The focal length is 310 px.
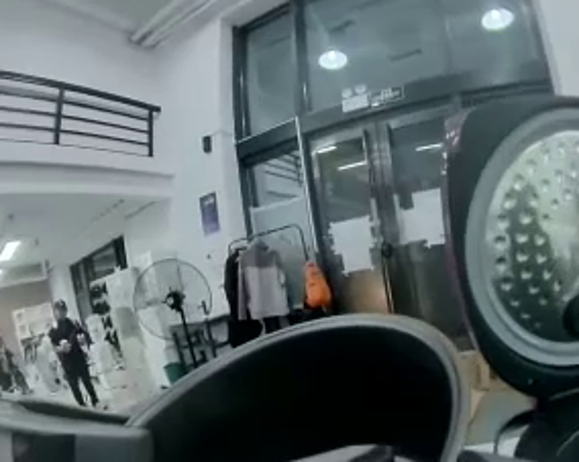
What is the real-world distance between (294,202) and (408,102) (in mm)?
1600

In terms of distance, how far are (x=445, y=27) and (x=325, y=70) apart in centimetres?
136.9

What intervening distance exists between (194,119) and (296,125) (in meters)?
1.408

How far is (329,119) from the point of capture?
3.286 m

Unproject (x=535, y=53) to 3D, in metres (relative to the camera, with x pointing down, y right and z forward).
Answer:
(-1.872, 2.071, 2.204)

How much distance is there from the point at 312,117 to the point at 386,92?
828 mm

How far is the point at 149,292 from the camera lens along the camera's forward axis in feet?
13.259

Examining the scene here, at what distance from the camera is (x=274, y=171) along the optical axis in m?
3.874

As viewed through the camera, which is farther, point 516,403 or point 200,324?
point 200,324

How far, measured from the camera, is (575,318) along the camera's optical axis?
7.06 inches

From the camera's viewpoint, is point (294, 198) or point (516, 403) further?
point (294, 198)

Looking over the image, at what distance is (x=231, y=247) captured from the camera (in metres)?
3.693

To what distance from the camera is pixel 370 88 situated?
10.350ft

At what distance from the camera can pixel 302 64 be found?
3656 millimetres

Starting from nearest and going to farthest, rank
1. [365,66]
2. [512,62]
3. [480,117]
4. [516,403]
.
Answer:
[480,117] < [516,403] < [512,62] < [365,66]

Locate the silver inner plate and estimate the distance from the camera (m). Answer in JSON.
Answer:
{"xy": [571, 245], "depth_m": 0.185}

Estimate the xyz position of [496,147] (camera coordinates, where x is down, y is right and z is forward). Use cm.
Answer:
(-7.0, 14.4, 19.4)

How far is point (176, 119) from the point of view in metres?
4.320
